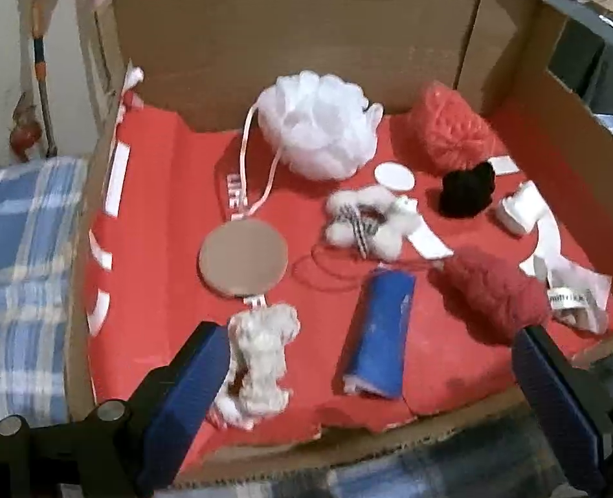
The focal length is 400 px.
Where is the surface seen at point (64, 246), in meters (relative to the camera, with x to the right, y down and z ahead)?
(-0.173, 0.001, 0.246)

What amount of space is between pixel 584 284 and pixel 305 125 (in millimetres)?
217

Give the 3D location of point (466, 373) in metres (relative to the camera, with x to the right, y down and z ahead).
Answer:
(0.086, 0.070, 0.201)

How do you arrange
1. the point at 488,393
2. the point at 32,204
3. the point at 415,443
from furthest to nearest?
1. the point at 32,204
2. the point at 488,393
3. the point at 415,443

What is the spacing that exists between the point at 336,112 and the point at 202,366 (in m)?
0.19

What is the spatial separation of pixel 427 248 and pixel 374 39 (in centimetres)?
16.7

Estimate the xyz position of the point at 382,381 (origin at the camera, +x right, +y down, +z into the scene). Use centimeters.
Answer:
(3.5, 6.5, 18.5)

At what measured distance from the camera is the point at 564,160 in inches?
11.14

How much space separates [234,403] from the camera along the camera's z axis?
175mm

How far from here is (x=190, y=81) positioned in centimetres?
27.7

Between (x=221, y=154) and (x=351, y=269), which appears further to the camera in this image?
(x=221, y=154)

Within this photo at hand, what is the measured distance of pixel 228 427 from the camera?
0.585 feet

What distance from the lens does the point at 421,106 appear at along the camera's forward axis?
0.29m

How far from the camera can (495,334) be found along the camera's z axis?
0.21 metres

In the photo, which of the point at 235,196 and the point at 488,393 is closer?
the point at 488,393

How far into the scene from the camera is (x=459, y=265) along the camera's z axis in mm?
221

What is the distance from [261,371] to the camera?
0.17 meters

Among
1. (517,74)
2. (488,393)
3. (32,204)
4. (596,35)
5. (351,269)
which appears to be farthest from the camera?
(596,35)

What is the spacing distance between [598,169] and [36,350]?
41.7 centimetres

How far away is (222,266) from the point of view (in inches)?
9.19

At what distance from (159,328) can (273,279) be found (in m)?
0.07

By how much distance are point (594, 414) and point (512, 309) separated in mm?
151

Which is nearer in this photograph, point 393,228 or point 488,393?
point 488,393
